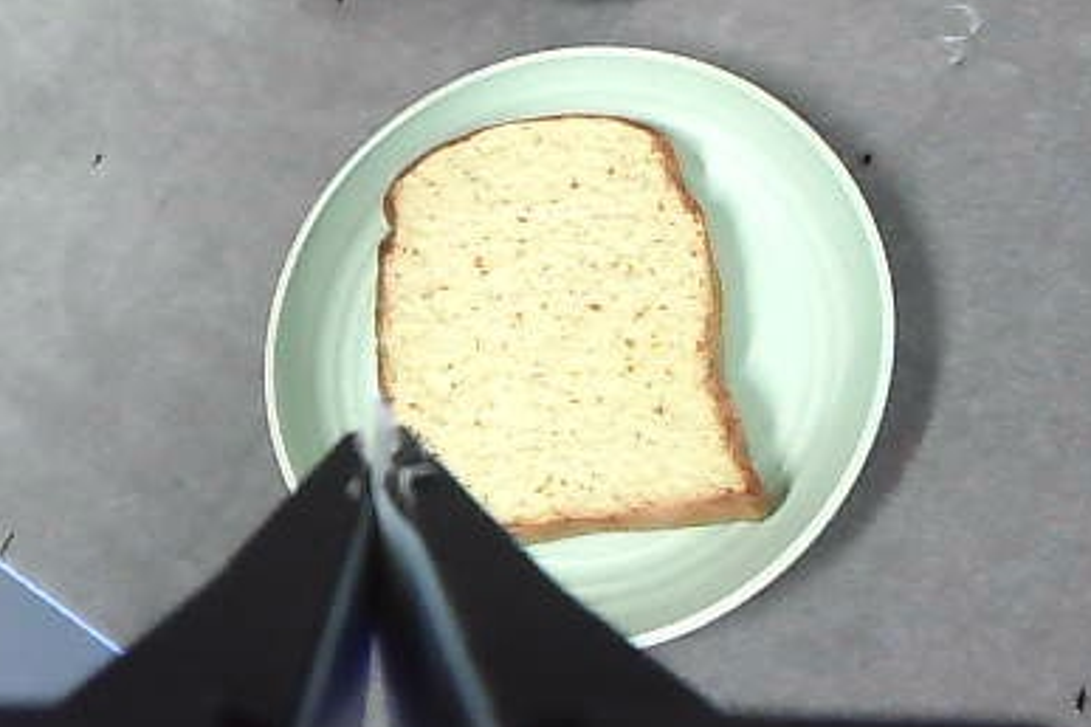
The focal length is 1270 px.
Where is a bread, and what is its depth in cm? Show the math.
Position in the image: (548, 291)
Endpoints: (381, 376), (717, 301)
Apparent size = √((717 − 381)² + (376 − 301)²) = 344 px
True size ≈ 11.0 cm
Depth = focal length × true size / apparent size = 1270 × 11.0 / 344 = 40.6 cm
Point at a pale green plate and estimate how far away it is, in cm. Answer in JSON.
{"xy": [799, 252], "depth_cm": 40.0}
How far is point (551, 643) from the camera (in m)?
0.088
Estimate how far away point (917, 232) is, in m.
0.396
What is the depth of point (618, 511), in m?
0.371
